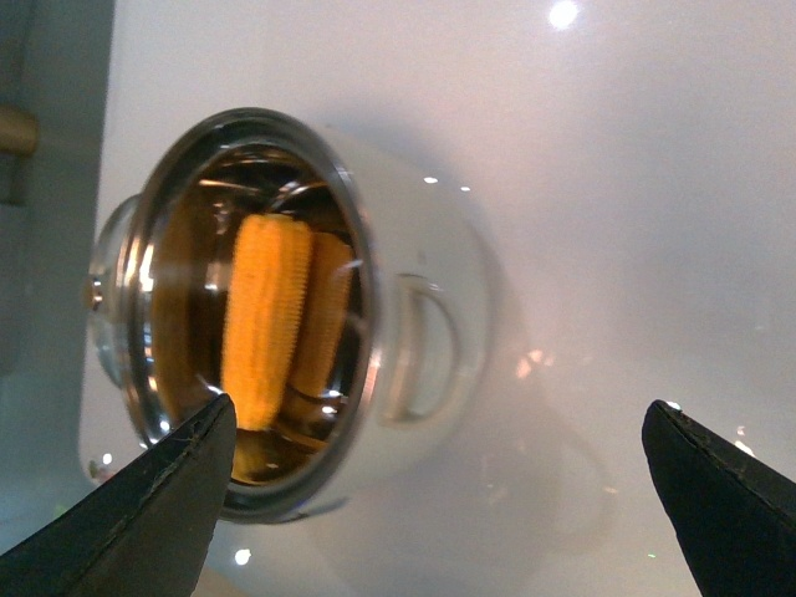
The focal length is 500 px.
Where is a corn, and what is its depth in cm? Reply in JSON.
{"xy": [271, 243], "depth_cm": 30.0}
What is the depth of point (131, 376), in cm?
34.6
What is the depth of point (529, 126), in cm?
34.0
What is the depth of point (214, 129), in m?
0.297
